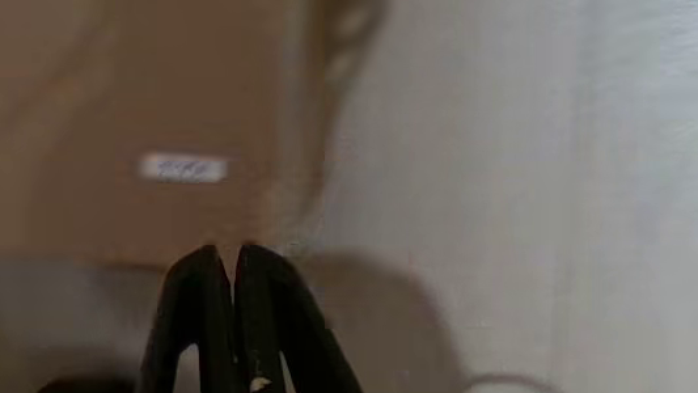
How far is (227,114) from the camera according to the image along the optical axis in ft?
1.31

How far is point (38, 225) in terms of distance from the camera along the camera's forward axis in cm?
43.0

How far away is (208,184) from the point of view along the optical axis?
0.41 metres

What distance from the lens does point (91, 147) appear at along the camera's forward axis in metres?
0.41

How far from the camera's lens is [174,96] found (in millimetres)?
400

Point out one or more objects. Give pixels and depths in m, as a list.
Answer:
- shoebox [0,22]: 0.404 m

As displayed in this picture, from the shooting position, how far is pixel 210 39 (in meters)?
0.39

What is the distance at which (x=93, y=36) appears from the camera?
398mm

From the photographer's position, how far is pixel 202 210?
1.348 ft
